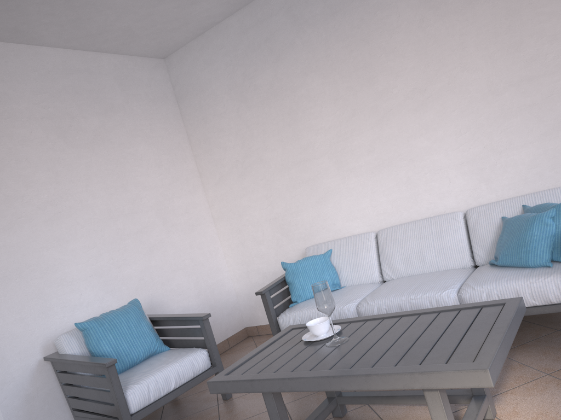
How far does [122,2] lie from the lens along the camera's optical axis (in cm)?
352

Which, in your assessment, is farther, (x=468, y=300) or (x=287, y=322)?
(x=287, y=322)

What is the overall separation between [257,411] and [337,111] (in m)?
2.30

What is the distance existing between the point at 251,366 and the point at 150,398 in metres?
0.96

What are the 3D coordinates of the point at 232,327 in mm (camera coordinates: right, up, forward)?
(-464, -1143, 4704)

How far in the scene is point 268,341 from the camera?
2.59 meters

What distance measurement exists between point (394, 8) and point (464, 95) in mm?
817

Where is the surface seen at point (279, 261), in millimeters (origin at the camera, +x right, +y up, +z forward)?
(-8, -477, 4475)

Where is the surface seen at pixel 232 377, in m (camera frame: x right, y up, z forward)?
(-0.21, -0.75, 2.17)

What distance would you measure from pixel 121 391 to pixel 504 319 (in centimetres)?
206

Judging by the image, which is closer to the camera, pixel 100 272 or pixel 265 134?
pixel 100 272

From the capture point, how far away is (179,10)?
3.90 meters

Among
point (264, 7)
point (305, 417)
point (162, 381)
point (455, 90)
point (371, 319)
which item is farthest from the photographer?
point (264, 7)

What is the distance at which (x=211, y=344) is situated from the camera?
10.8ft

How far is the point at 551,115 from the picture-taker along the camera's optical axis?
3.07 m

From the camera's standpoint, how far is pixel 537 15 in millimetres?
3023

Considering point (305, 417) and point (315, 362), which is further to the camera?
point (305, 417)

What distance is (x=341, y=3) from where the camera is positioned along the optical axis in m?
3.72

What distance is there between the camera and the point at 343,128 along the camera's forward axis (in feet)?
12.7

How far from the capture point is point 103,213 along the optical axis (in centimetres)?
389

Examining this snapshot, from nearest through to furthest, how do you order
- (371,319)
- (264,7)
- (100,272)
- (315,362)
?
1. (315,362)
2. (371,319)
3. (100,272)
4. (264,7)

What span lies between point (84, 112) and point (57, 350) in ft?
6.15

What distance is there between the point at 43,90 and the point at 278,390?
301cm
